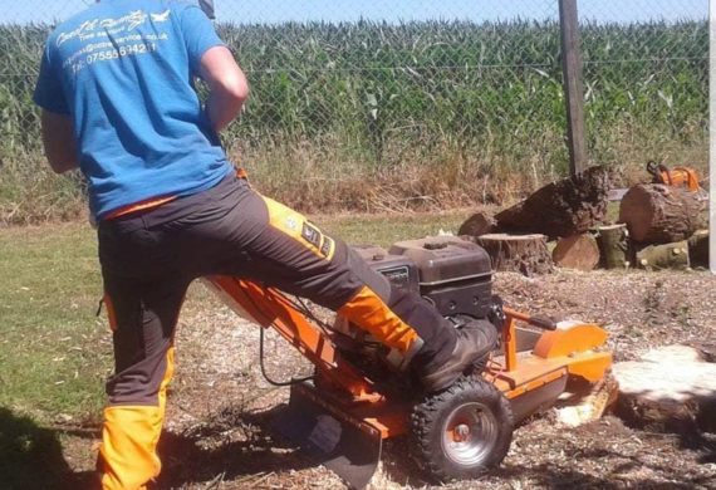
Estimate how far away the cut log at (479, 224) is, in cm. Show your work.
Edge pixels: (457, 232), (496, 221)
Real size: about 28.5 cm
Size in pixels = sqrt((496 - 457)^2 + (232 - 221)^2) = 41 px
Focal length: about 1080 px
Depth = focal length * real size / size in pixels = 1080 * 28.5 / 41 = 750.7 cm
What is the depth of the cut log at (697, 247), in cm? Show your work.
Edge pixels: (699, 230), (699, 268)
Real size: about 26.1 cm
Size in pixels = 268 - 230 = 38 px
Depth = focal length * real size / size in pixels = 1080 * 26.1 / 38 = 741.8 cm
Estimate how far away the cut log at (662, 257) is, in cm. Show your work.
Edge pixels: (636, 259), (688, 254)
Real size: about 35.6 cm
Size in pixels = sqrt((688 - 636)^2 + (259 - 254)^2) = 52 px
Depth = focal length * real size / size in pixels = 1080 * 35.6 / 52 = 739.4 cm
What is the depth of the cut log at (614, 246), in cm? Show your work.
Edge pixels: (611, 224), (611, 269)
Real size: about 30.4 cm
Size in pixels = 269 - 224 = 45 px
Depth = focal length * real size / size in pixels = 1080 * 30.4 / 45 = 729.6 cm
